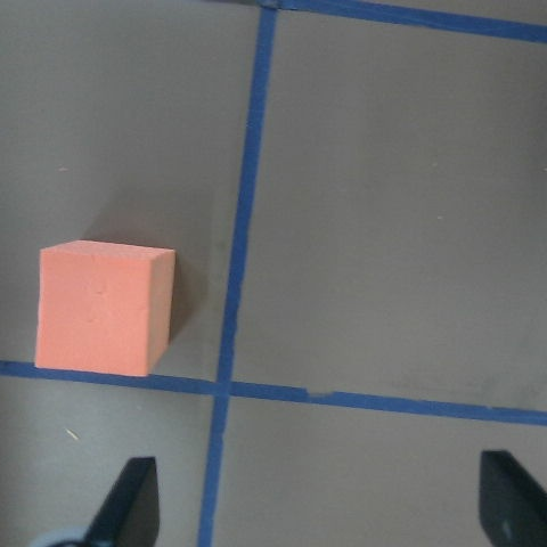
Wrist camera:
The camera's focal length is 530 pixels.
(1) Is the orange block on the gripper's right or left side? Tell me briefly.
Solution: The orange block? left.
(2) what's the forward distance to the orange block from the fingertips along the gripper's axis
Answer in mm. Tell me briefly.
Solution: The orange block: 113 mm.
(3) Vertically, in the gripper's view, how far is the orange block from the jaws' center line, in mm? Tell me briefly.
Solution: Offset is 31 mm up.
